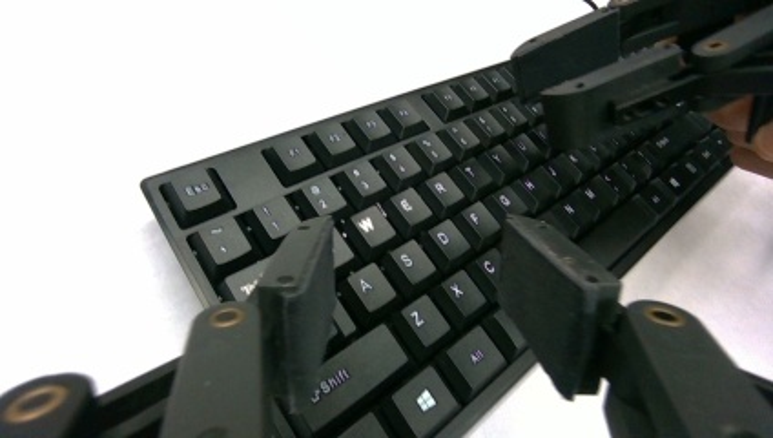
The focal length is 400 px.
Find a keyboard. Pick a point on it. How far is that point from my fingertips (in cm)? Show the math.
Where the fingertips would meet: at (420, 245), depth ≈ 11.4 cm
Keyboard: at (432, 161), depth ≈ 17.0 cm
Forward = object depth - fingertip depth = 17.0 - 11.4 = 5.6 cm
Right of the fingertips ≈ 1.0 cm
Down from the fingertips ≈ -3.2 cm
Total distance = √(forward² + right² + down²) = √(5.6² + 1.0² + (-3.2)²) = 6.5 cm
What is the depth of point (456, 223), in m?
0.162
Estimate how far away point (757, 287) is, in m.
0.218
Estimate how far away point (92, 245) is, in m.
0.136
